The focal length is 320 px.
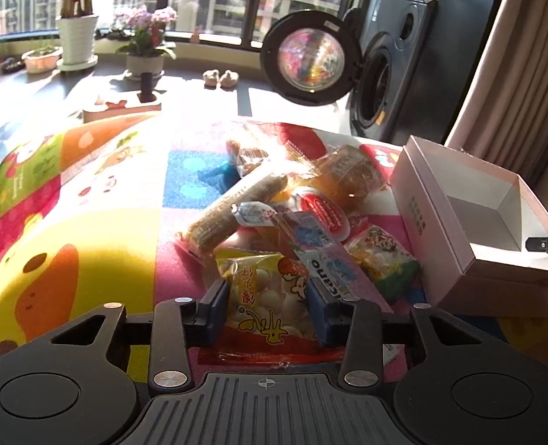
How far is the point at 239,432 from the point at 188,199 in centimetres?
25.6

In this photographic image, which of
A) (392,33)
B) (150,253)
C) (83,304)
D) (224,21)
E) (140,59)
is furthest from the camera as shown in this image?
(224,21)

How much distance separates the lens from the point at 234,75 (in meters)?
1.99

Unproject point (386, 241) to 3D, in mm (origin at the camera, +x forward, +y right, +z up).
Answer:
(276, 100, -18)

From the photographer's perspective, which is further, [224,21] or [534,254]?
[224,21]

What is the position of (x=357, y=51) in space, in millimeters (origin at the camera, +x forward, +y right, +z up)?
(1356, 402, 811)

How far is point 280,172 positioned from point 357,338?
0.20 metres

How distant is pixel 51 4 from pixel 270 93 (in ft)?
7.06

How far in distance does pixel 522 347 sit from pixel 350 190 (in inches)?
9.53

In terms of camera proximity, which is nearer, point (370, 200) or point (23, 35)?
point (370, 200)

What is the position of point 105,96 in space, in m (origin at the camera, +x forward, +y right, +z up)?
(0.793, -0.485, 0.359)

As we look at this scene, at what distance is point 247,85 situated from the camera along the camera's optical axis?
2017 mm

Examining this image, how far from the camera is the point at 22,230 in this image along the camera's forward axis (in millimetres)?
392

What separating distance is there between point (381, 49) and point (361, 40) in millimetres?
515

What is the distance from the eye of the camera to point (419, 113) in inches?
34.97

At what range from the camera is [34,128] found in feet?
4.18

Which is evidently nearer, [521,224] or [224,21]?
[521,224]

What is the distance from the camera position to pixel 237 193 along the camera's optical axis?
25.0 centimetres

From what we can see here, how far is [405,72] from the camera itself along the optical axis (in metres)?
0.96

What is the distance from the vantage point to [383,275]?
239 millimetres

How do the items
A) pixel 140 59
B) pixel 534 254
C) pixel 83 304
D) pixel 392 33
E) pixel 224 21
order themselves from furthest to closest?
pixel 224 21 → pixel 140 59 → pixel 392 33 → pixel 534 254 → pixel 83 304

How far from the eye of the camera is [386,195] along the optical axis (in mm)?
363

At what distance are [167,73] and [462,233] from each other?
223.6cm
